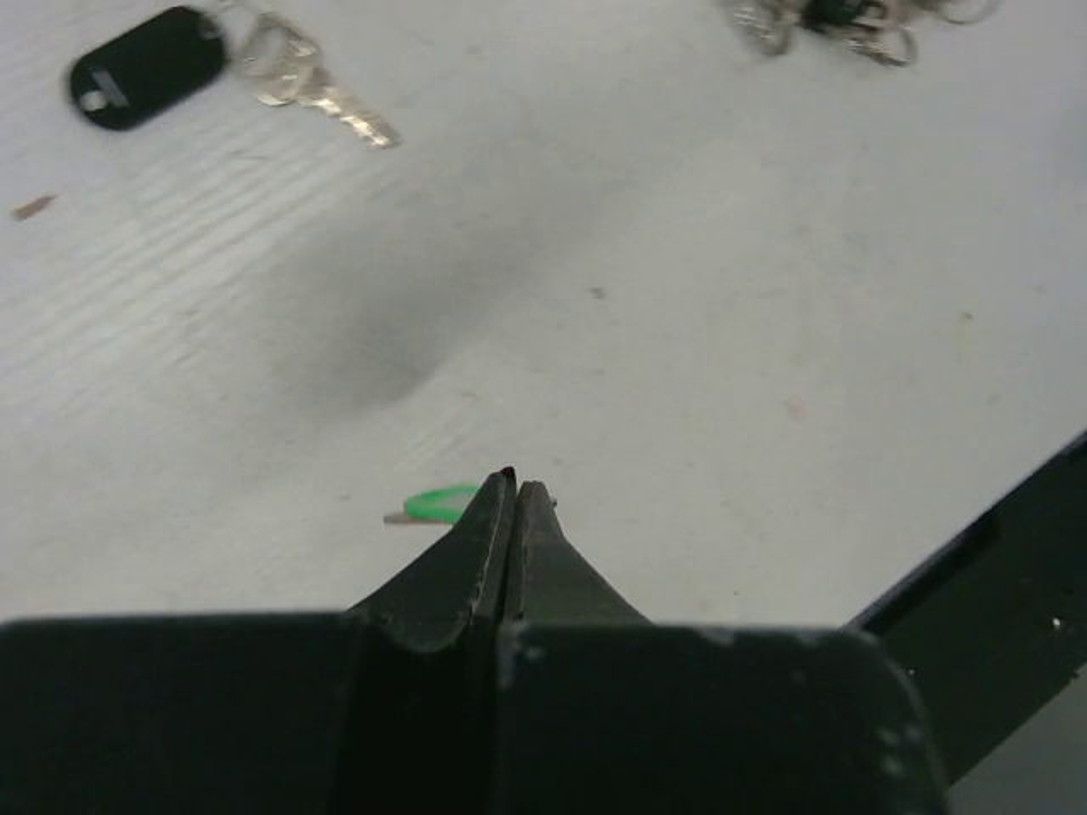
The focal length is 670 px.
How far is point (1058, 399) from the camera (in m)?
0.350
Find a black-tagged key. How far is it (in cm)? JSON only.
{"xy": [133, 77], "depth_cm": 19.4}
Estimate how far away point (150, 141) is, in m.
0.203
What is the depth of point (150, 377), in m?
0.219
